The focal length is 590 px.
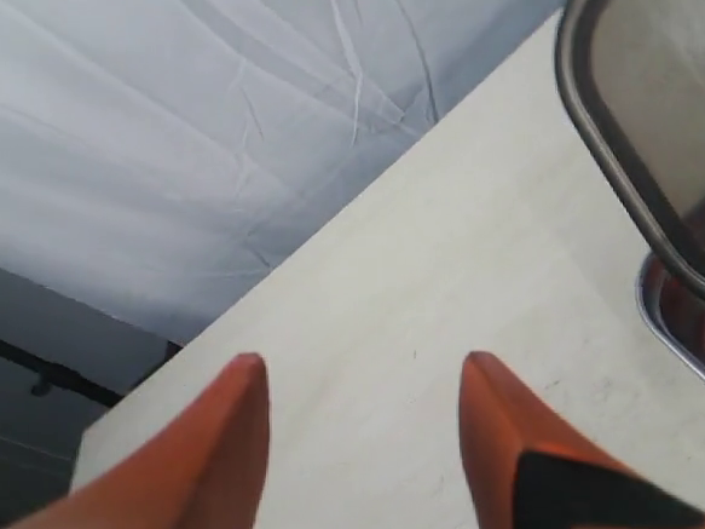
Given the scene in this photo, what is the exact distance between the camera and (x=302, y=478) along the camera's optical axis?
0.497 meters

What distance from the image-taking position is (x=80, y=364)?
81.1cm

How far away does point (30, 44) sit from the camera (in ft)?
1.735

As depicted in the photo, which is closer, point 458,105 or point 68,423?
point 458,105

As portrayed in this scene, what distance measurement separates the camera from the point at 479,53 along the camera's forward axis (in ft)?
2.018

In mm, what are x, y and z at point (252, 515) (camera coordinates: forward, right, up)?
(109, -18, -44)

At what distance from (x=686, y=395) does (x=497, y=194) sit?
0.235m

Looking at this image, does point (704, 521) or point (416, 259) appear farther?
point (416, 259)

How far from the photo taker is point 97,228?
67.1cm

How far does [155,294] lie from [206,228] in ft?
0.405

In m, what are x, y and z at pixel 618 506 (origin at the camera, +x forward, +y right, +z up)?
(0.069, 0.030, -0.027)

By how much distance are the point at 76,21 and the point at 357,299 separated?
35.4 centimetres

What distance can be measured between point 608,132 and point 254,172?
43.6 cm

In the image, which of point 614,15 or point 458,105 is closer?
point 614,15

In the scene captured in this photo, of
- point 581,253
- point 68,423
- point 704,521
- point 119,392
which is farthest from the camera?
point 68,423

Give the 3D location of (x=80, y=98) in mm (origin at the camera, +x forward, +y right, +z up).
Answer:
(569, -260, 158)

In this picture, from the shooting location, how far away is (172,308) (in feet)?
2.538

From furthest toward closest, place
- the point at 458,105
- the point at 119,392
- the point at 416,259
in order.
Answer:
the point at 119,392
the point at 458,105
the point at 416,259

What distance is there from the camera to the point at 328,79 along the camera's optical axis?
599mm

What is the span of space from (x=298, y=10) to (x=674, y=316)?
16.37 inches

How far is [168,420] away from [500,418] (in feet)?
2.205

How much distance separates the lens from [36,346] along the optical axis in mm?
774

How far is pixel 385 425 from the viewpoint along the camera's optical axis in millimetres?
464
